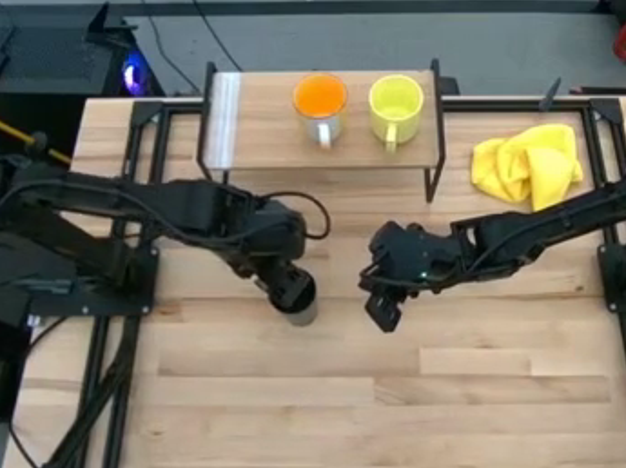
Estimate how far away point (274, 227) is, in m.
0.71
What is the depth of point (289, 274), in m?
0.81
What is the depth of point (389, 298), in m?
0.80
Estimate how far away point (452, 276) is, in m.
0.78
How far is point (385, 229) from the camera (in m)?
0.81
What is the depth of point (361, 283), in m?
0.90
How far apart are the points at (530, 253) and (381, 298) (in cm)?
21.0
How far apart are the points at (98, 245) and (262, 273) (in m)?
0.27
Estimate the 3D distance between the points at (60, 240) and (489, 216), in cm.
58.6
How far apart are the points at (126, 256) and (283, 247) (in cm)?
35.5
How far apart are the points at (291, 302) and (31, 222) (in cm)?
35.0
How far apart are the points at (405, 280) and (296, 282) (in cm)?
15.4
